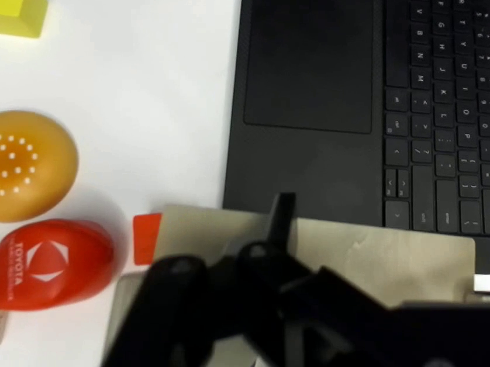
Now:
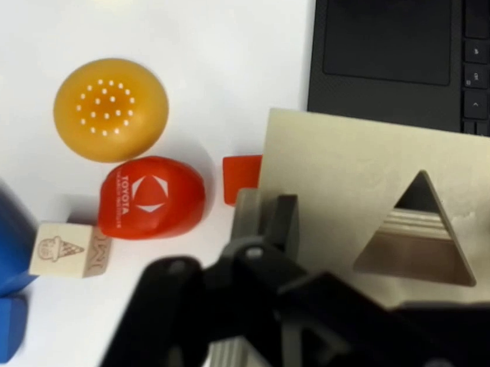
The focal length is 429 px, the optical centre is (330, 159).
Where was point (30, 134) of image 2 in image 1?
out of view
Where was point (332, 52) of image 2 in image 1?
[253, 101]
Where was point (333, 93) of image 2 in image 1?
[254, 143]
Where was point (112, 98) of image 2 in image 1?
[12, 155]
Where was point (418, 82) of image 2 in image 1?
[340, 131]
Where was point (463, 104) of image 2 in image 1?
[385, 151]
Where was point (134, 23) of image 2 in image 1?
[41, 71]
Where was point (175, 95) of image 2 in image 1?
[85, 148]
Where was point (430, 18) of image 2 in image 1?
[352, 67]
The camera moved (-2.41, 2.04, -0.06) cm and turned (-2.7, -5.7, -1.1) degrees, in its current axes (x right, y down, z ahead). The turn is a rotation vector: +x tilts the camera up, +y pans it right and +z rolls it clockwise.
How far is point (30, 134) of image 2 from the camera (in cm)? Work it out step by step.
Match in image 1: out of view, so can't triangulate
Depth: about 28.1 cm
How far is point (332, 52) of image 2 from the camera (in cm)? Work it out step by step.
Match in image 1: (253, 101)
Lens distortion: small
With the camera's turn undone = (253, 101) rotated by (2.7, 5.7, 1.1) degrees = (297, 80)
Shift in x = 297 - 332 = -35 px
Pixels from centre = 297 - 330 = -33 px
Depth = (focal length * move right - pixels from centre * move ahead) / shift = (429 * (-2.41) - (-33) * (-0.06)) / (-35) = (-1033.89 - 1.98) / (-35) = -1035.87 / (-35) = 29.6 cm
